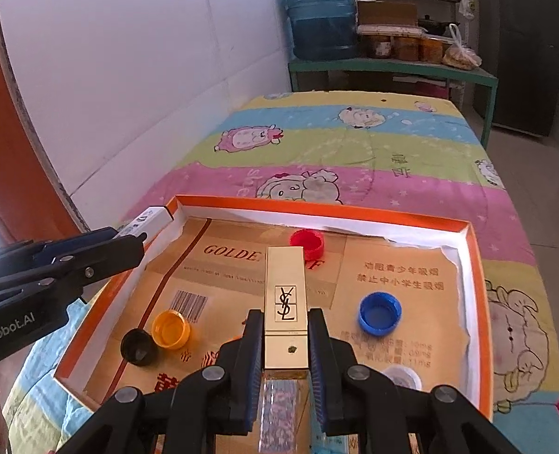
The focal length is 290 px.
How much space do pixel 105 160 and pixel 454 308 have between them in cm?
42.0

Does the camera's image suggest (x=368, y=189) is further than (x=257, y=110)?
No

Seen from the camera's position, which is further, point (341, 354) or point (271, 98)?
point (271, 98)

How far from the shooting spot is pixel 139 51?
13.27 inches

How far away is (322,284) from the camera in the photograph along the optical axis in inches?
8.81

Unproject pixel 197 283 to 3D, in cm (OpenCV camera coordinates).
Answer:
(-7.1, 4.9, 23.8)

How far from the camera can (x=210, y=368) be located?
0.08m

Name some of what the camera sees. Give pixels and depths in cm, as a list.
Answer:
- tray (318, 208): 25.6 cm
- black cap (140, 347): 19.1 cm
- gold YSL lipstick case (286, 291): 11.9 cm
- orange cap (171, 329): 20.4 cm
- blue cap (380, 312): 19.0 cm
- white cap (402, 377): 14.9 cm

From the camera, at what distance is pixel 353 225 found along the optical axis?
25.4cm

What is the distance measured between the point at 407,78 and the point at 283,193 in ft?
5.51

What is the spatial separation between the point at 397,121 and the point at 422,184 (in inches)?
8.00

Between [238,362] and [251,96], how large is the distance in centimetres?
74.6

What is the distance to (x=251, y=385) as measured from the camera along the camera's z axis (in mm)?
75

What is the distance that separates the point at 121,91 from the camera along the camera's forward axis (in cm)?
32.7

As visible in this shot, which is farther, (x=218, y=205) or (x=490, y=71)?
(x=490, y=71)

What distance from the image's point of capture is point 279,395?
0.15 meters

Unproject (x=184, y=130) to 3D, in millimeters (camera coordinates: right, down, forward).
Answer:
(-171, -174, 475)

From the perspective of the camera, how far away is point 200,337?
0.661ft
